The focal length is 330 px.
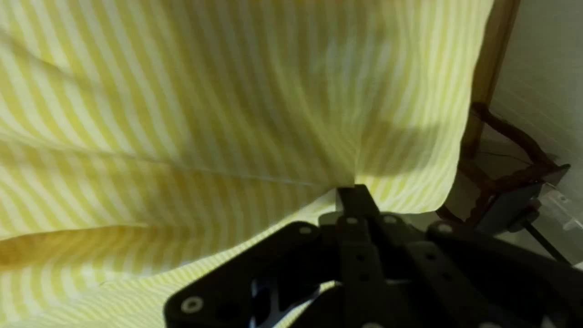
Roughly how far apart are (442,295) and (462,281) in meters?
0.010

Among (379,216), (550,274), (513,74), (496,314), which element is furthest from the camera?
(513,74)

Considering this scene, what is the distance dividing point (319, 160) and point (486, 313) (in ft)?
0.302

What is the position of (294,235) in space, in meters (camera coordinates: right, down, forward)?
(0.001, 0.024, 0.116)

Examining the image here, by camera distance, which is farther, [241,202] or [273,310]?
[241,202]

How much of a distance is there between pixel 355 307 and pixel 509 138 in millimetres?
1711

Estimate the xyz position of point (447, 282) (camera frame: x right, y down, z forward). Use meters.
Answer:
(0.040, 0.030, 0.086)

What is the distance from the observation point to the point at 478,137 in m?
1.716

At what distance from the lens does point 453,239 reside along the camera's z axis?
0.114m

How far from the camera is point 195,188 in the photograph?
15.7 cm

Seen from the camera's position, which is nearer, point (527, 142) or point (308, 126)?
point (308, 126)

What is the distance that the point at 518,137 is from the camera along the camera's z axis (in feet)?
4.721

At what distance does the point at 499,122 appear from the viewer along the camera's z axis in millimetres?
1529

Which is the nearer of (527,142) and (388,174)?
(388,174)

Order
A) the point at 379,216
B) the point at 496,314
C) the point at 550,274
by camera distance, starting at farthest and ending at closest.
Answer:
the point at 379,216, the point at 550,274, the point at 496,314

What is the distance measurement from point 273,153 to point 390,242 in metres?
0.064

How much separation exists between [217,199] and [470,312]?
115 millimetres

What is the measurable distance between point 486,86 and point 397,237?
170.5 cm

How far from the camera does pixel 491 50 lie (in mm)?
1408

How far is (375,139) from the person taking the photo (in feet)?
0.525

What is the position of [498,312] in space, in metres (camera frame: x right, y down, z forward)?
(0.046, 0.033, 0.075)

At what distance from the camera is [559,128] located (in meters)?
1.272

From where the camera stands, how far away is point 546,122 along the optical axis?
51.85 inches
